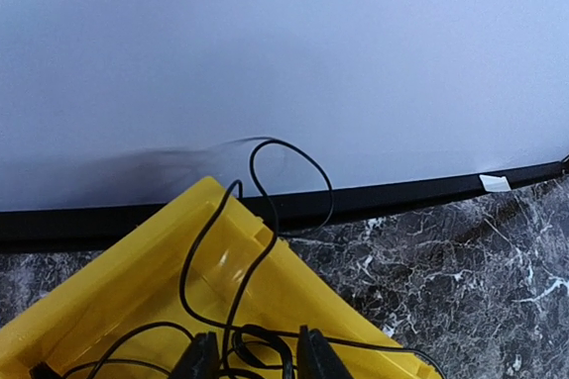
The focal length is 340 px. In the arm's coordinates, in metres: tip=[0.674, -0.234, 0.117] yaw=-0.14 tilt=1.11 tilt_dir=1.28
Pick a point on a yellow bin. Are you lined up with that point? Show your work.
Yellow bin: at (288, 292)
Where the gripper would land, going straight down: (210, 365)
Error right in the picture ~ 0.021 m
Error up in the picture ~ 0.027 m
Picture right, in the arm's axes = (cos(yaw), sin(yaw)) = (cos(-0.14), sin(-0.14)) = (0.990, -0.140)
Picture up, in the arm's axes = (-sin(yaw), cos(yaw)) = (0.140, 0.990)
Move = error right * picture right + error up * picture up = 0.021 * (0.990, -0.140) + 0.027 * (0.140, 0.990) = (0.025, 0.024) m
Target = tip + move = (0.674, -0.234) + (0.025, 0.024) = (0.699, -0.210) m
Distance to move = sqrt(0.025**2 + 0.024**2) = 0.035 m
Lined up (within 0.02 m)? 0.035 >= 0.02, so no
